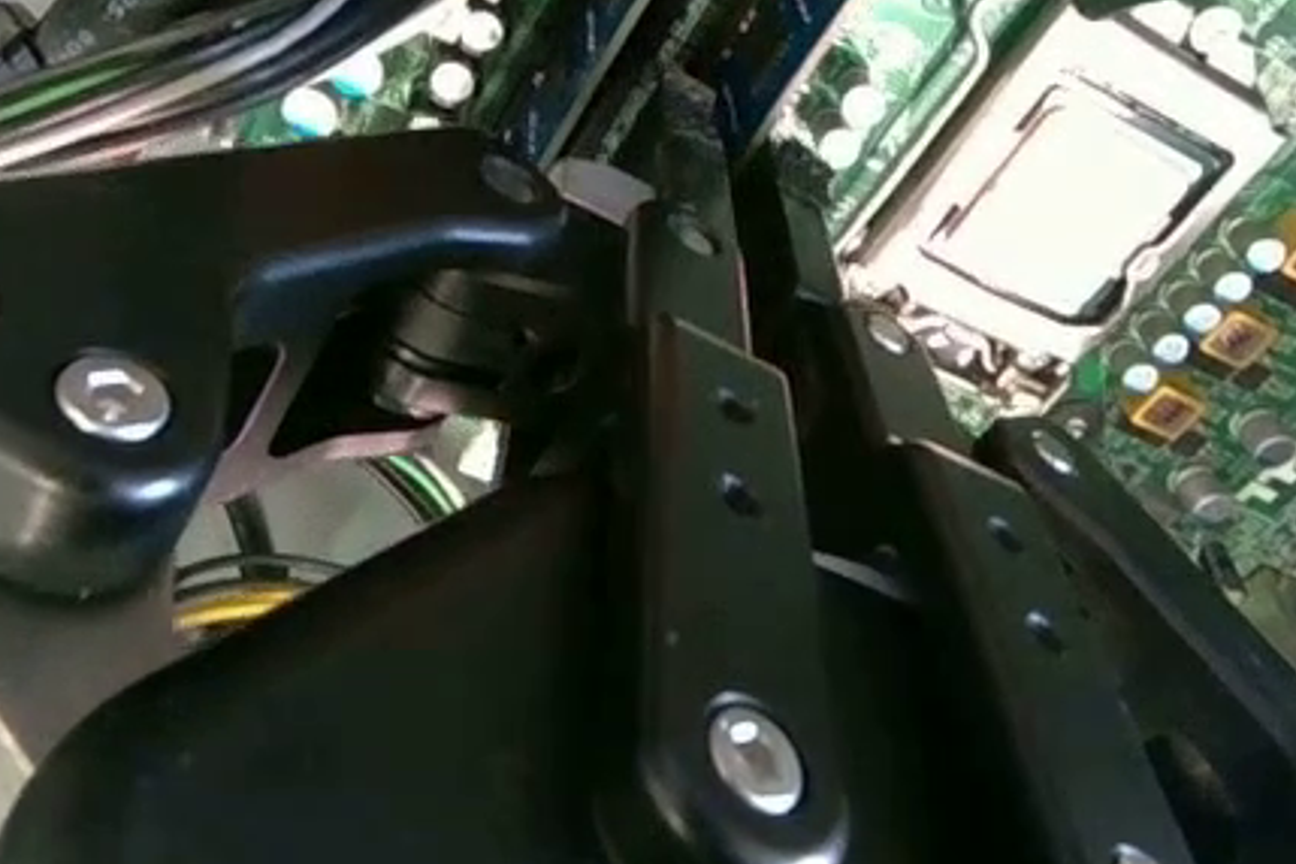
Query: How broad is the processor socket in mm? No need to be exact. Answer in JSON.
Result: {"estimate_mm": 55}
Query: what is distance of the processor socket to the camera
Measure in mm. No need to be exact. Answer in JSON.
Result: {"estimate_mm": 183}
